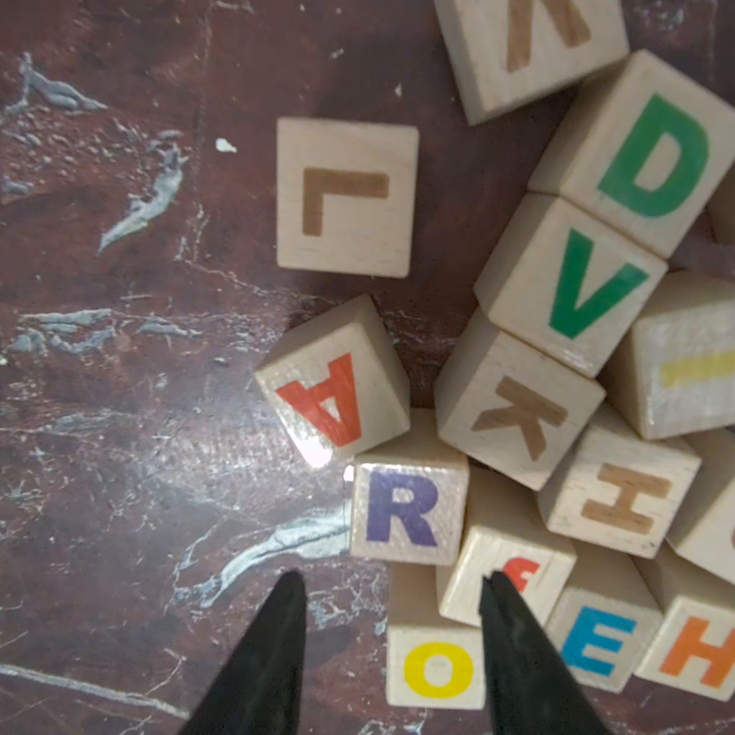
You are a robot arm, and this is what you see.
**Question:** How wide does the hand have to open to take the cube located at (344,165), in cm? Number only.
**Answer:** 3.0

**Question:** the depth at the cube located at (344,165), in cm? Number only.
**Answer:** 10.1

